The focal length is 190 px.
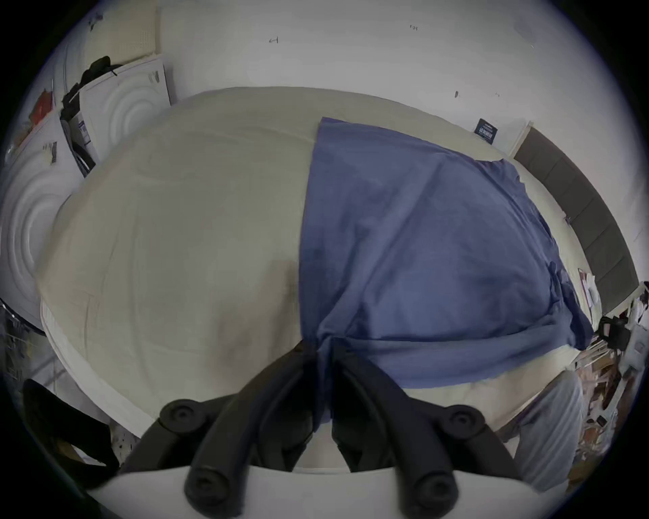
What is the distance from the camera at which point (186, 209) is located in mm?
180

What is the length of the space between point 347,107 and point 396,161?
35.9 cm

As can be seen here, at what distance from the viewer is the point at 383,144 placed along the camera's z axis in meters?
0.281

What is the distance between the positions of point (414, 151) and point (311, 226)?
257 mm

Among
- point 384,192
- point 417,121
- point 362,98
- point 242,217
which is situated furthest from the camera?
point 362,98

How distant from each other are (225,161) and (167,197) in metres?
0.099

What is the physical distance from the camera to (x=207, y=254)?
6.24 inches

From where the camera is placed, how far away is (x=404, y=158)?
268mm

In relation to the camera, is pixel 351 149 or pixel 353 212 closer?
pixel 353 212

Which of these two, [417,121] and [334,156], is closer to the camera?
[334,156]

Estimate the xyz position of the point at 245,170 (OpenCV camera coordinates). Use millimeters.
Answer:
(-104, -118, 221)

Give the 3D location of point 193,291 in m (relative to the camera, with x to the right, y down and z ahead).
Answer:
(-0.116, 0.027, 0.142)

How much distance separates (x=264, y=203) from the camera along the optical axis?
0.193 meters

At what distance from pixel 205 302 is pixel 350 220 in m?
0.159

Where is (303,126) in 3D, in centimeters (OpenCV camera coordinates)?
(-4.3, -26.2, 31.5)

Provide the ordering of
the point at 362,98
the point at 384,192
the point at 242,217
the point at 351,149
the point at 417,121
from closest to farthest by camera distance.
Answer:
the point at 242,217 → the point at 384,192 → the point at 351,149 → the point at 417,121 → the point at 362,98

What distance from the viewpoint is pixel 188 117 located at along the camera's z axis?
370 millimetres

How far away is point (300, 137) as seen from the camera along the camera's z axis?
285 millimetres

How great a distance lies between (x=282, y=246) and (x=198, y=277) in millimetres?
84

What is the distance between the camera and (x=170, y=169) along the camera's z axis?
8.61 inches

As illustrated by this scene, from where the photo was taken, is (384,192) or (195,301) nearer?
(195,301)

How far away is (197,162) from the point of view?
0.751 feet

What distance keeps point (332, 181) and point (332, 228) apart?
2.83 inches
